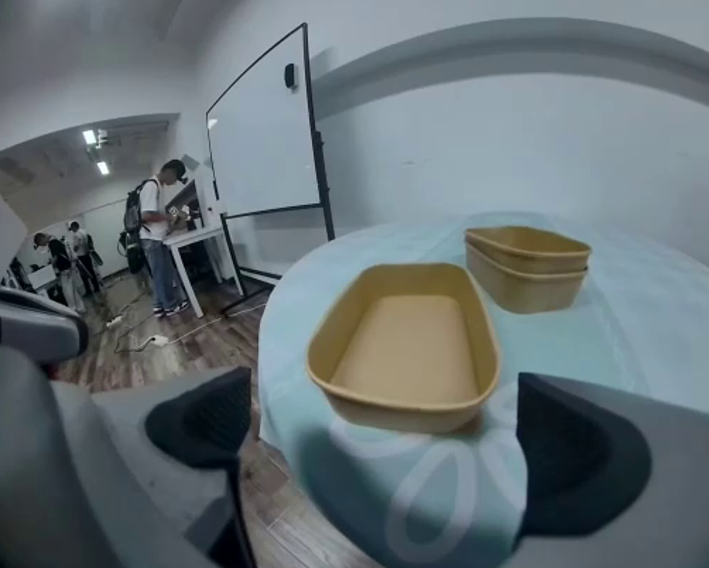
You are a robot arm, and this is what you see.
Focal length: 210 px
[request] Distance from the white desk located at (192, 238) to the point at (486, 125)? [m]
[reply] Measured point to point, the point at (486, 125) and the white desk located at (192, 238) are 2.295 m apart.
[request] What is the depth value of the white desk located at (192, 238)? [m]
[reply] In camera coordinates, the white desk located at (192, 238) has a depth of 1.707 m.
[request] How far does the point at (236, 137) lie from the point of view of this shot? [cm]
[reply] The camera is separated from the point at (236, 137) by 113.2 cm.
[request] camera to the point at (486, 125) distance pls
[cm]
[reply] In this image, the depth of the point at (486, 125) is roughly 63.5 cm.
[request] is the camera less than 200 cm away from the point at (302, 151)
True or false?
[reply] True.
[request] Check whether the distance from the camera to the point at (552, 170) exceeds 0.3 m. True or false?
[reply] True.
